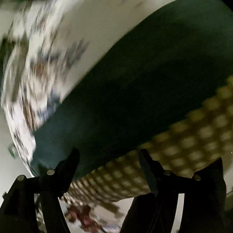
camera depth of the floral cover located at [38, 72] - 0.154 metres
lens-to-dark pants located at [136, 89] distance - 0.104 metres
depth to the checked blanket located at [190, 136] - 0.088 metres
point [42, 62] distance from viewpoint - 0.146 metres
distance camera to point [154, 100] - 0.100 metres
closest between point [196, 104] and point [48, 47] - Point [196, 104]
